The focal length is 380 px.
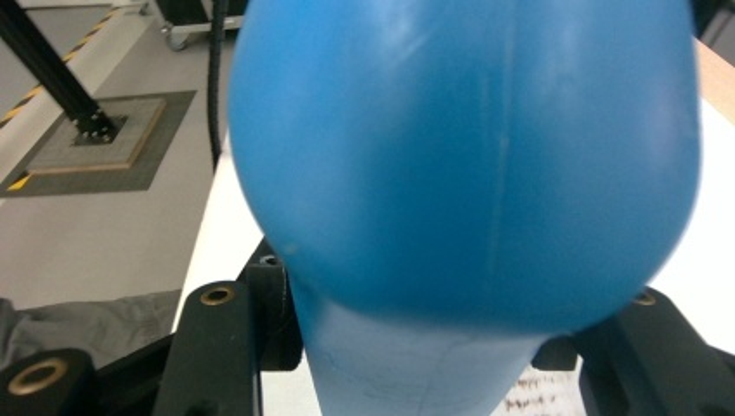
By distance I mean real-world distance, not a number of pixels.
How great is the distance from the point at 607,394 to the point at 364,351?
44 mm

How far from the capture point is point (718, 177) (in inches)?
12.43

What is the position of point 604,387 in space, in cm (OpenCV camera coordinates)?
(4.3, 3.2, 6.7)

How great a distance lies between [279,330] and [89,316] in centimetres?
39.9

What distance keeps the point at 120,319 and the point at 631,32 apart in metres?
0.452

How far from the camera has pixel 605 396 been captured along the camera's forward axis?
0.219 ft

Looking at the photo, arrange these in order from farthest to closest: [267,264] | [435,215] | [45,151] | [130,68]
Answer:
[130,68] → [45,151] → [267,264] → [435,215]

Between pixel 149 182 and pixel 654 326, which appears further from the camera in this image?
pixel 149 182

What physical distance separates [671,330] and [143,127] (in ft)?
5.786

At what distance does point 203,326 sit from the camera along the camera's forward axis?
0.065m

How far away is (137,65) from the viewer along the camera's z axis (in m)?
1.880

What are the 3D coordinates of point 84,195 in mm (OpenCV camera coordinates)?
(-992, -44, 1312)

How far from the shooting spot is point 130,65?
6.189ft

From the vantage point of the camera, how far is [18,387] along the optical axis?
5.2 centimetres

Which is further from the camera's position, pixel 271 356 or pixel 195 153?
pixel 195 153

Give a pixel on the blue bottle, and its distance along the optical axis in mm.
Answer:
(468, 156), 43 mm

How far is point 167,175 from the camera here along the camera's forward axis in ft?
4.402

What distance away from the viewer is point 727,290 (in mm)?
255
